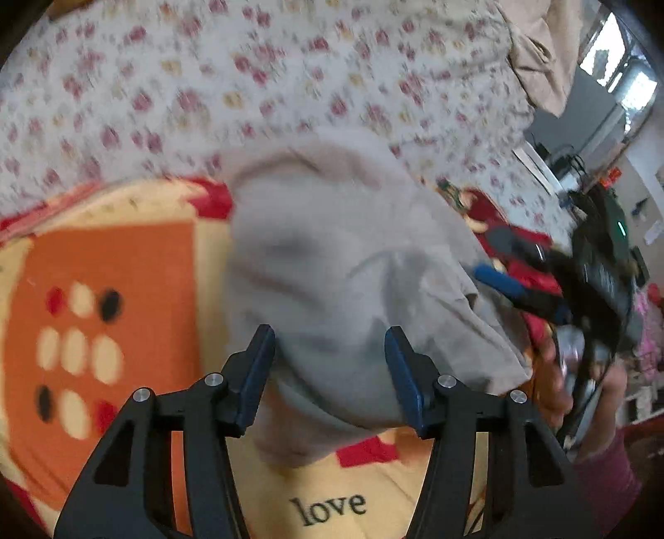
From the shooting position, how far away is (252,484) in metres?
0.13

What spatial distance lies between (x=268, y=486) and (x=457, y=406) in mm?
153

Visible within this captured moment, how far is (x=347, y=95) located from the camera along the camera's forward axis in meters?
0.30

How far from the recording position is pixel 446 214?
0.28m

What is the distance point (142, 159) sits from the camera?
0.755ft

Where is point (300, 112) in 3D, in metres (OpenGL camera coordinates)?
(-0.037, 0.206, -0.284)

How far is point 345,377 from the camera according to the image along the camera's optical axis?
110 millimetres

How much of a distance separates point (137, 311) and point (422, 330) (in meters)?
0.22

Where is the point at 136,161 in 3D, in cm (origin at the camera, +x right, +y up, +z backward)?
(-23.6, 13.7, -22.7)

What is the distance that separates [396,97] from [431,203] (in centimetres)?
19.9

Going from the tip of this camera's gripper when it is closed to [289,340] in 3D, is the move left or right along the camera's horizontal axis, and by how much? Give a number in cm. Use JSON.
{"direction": "left", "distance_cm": 1.9}

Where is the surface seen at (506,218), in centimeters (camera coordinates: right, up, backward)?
(32.5, 9.9, -38.0)

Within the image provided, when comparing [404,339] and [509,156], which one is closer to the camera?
[404,339]

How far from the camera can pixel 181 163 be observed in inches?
10.19

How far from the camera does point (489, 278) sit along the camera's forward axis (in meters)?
0.22

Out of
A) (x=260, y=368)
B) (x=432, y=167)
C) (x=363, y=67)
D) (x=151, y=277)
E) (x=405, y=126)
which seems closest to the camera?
(x=260, y=368)

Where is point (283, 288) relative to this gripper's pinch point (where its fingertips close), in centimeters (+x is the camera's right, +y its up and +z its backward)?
(-2.5, 2.5, -1.2)

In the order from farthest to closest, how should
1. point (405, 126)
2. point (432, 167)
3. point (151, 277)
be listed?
1. point (432, 167)
2. point (405, 126)
3. point (151, 277)

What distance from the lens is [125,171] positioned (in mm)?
226

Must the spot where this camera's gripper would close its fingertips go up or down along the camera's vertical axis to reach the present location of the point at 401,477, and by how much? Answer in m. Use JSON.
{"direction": "down", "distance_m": 0.133}

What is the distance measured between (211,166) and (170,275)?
15.5 centimetres

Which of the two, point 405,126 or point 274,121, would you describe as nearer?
point 274,121

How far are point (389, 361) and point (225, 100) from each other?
31.7cm

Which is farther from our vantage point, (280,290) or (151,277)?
(151,277)

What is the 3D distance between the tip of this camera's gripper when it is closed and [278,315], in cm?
2.9

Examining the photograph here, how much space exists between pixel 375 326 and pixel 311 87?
313 millimetres

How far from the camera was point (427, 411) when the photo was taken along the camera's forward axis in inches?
2.64
